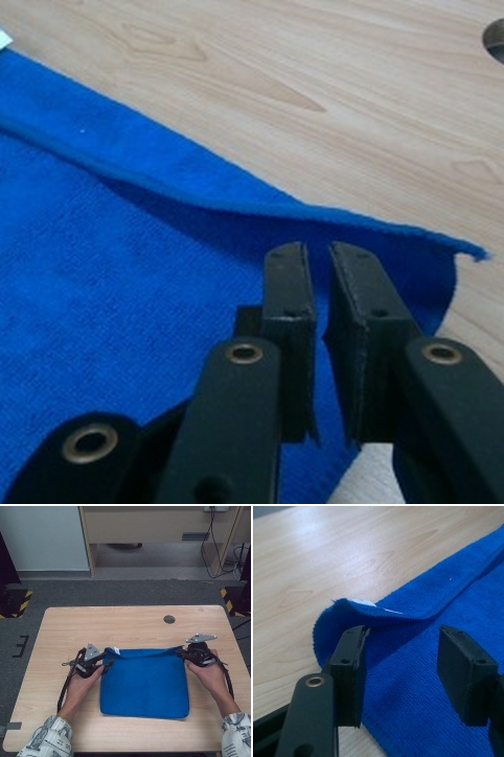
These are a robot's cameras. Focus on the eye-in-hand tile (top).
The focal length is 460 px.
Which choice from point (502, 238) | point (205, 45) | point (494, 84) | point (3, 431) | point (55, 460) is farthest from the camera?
point (205, 45)

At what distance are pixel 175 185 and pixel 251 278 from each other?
0.054 m

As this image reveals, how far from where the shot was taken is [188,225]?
18.3cm

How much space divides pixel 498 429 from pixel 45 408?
0.460 ft

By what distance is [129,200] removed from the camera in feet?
0.631

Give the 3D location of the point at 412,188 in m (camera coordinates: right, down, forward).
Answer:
(0.066, -0.026, 0.184)

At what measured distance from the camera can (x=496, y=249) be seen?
16.6 centimetres

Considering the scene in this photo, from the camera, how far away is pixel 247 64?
235mm

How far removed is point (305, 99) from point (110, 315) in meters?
0.133

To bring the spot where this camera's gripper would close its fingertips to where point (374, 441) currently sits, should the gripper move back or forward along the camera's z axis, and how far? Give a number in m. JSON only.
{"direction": "back", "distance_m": 0.035}

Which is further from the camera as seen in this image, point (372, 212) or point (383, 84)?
point (383, 84)

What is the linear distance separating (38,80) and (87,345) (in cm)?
14.8

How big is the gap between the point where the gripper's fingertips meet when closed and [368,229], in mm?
57

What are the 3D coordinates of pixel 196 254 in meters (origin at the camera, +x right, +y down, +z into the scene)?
(-0.021, 0.001, 0.176)

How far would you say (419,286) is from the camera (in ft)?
0.507

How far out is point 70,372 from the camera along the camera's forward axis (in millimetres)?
156

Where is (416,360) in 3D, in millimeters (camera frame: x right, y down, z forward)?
(25, 16, 67)

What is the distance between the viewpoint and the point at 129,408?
5.71 inches

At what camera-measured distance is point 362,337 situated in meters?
0.074

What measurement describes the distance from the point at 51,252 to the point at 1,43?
142 millimetres

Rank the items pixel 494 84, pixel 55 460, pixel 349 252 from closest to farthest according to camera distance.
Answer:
pixel 55 460, pixel 349 252, pixel 494 84

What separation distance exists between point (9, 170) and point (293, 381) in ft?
0.596

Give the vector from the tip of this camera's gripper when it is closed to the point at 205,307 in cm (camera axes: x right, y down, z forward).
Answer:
(-3.2, 1.3, 5.2)

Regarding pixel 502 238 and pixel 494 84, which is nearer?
pixel 502 238

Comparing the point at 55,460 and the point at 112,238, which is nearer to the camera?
the point at 55,460

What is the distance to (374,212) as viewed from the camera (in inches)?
7.04

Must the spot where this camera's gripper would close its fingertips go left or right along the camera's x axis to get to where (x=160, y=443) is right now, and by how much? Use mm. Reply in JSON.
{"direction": "left", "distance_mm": 28}
